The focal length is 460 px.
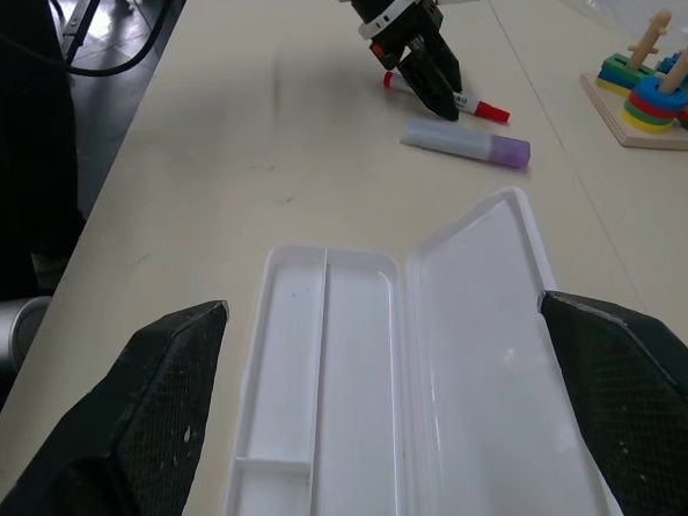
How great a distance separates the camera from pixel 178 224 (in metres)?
0.33

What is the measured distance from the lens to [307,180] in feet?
1.23

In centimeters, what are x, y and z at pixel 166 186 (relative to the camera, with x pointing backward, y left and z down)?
(-35.6, 13.9, -5.6)

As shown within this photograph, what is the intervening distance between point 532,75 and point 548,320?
50.6 centimetres

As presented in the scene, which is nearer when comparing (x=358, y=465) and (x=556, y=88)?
(x=358, y=465)

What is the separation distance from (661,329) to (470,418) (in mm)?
154

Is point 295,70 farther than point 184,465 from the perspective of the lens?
Yes

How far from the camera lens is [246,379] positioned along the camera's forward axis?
0.848ft

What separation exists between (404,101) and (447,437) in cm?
34.3

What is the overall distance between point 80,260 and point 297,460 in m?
0.20

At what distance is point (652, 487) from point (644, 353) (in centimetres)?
2.0

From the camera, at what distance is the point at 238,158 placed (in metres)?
0.38

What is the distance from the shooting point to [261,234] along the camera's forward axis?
0.33 metres

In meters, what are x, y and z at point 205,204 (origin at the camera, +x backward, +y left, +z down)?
(-0.347, 0.105, -0.041)

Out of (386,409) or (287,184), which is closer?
(386,409)

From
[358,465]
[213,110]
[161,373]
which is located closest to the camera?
[161,373]

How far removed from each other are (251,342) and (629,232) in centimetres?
32.0

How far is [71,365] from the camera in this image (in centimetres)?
25.7

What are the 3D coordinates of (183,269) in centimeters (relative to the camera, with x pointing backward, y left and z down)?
(-30.6, 10.8, 0.8)

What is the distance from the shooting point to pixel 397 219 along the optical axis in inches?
13.97

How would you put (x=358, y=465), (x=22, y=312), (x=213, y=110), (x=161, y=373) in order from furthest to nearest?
(x=213, y=110) → (x=22, y=312) → (x=358, y=465) → (x=161, y=373)

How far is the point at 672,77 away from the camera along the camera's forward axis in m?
0.43

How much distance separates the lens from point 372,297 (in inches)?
11.82
